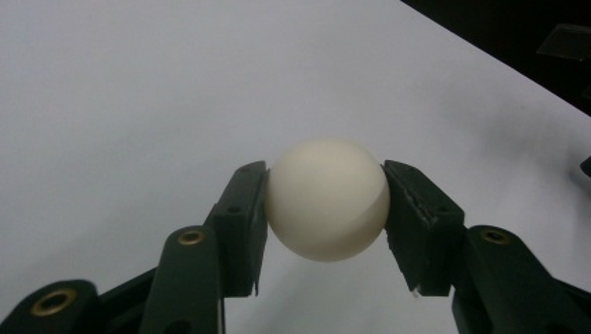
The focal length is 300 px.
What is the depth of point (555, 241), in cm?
25.3
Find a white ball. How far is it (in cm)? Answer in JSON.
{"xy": [326, 202], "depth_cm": 7.2}
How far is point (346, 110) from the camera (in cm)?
28.2
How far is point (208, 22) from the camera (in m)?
0.309
